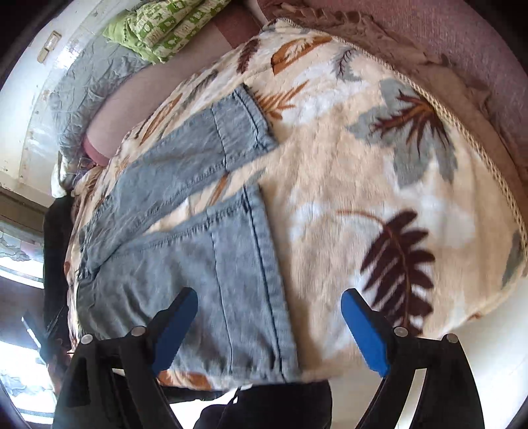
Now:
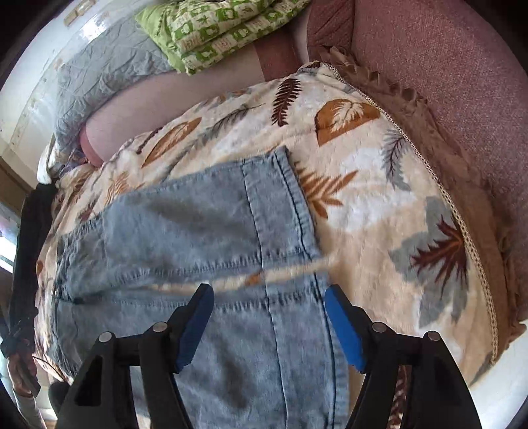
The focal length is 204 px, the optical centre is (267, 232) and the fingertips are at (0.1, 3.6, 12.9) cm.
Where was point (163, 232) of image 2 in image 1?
[153, 176]
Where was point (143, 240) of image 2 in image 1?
[141, 194]
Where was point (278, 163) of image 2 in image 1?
[238, 95]
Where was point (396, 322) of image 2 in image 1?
[368, 185]
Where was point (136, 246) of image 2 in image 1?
[136, 202]
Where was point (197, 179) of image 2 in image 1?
[179, 131]
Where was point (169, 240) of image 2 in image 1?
[158, 181]
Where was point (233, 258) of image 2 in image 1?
[204, 171]
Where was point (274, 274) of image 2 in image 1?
[238, 173]
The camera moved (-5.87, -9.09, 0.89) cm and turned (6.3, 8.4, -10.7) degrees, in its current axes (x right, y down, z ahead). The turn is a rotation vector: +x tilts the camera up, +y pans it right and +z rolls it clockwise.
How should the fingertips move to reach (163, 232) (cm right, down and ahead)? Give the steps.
Same point in image 1: (153, 176)
Lens distortion: too large to triangulate
Depth ≈ 24.3 cm
Right of the camera ≈ -13.8 cm
Down from the camera ≈ 0.0 cm
From the fingertips = (right, down, depth) - fingertips = (-13.8, 0.0, 24.3) - (0.1, 3.6, 12.9) = (-13.9, -3.6, 11.4) cm
Would the fingertips close on that exact spot? no
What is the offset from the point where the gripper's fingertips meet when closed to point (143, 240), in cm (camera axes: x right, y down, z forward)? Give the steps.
Same point in image 1: (141, 194)
Lens distortion: too large to triangulate
Depth ≈ 25.0 cm
Right of the camera ≈ -17.6 cm
Down from the camera ≈ 1.1 cm
From the fingertips = (right, down, depth) - fingertips = (-17.6, 1.1, 25.0) - (0.1, 3.6, 12.9) = (-17.7, -2.5, 12.1) cm
Would the fingertips close on that exact spot? no
